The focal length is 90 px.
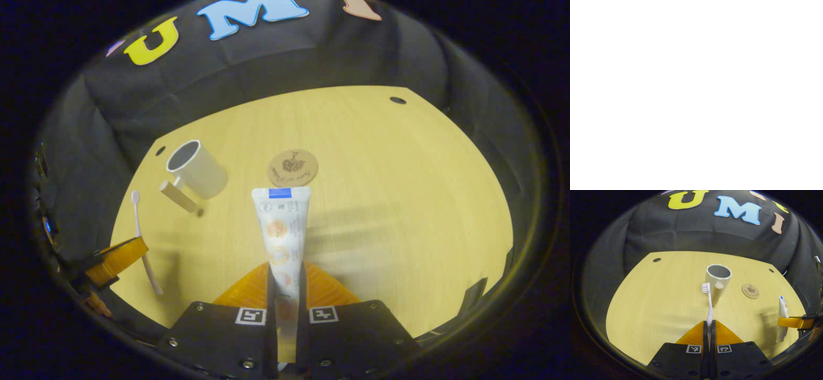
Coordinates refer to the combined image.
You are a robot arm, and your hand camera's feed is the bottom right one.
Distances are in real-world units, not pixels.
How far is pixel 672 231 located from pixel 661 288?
20.63 inches

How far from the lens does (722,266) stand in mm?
282

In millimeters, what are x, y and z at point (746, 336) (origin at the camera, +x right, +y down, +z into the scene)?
(150, 184, 180)

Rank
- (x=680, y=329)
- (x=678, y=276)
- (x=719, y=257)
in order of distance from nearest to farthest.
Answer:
(x=680, y=329), (x=678, y=276), (x=719, y=257)

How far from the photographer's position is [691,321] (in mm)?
225

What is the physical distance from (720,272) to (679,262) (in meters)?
0.269

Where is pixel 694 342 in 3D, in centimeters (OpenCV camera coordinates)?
(-0.5, 7.5, 7.7)

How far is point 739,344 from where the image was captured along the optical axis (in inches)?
2.25

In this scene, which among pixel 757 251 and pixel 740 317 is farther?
pixel 757 251

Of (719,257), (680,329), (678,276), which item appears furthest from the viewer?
(719,257)

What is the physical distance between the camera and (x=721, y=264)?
0.478 metres

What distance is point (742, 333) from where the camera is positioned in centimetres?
19.1

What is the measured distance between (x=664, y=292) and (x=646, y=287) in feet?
0.329

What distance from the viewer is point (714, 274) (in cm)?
30.9

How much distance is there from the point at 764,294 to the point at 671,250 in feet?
2.428

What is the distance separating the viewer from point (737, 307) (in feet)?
0.863

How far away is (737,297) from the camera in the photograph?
299 mm

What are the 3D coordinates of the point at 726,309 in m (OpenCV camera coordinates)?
(0.097, 0.094, 0.260)

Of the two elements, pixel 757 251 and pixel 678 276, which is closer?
pixel 678 276

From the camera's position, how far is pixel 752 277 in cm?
40.2

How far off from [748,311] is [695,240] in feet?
2.066

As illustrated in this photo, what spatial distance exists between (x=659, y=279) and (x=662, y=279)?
14 mm
